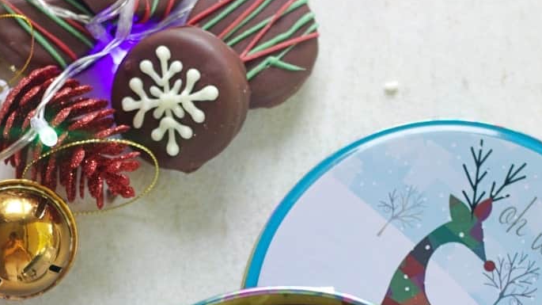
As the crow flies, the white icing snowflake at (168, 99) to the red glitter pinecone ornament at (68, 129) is 4.0 centimetres.
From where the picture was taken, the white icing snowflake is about 54.4 centimetres away.
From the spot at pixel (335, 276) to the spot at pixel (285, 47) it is 9.3 centimetres.
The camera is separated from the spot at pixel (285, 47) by 56.1 centimetres.
